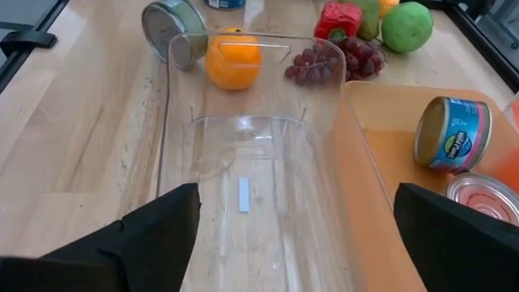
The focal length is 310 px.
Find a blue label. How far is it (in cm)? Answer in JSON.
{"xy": [458, 151], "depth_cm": 30.2}
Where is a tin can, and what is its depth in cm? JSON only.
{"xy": [475, 190], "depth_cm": 29.9}
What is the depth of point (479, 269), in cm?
6.8
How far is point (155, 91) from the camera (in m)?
0.374
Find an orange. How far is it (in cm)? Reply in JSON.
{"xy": [232, 59], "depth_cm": 35.0}
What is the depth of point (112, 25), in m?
0.449
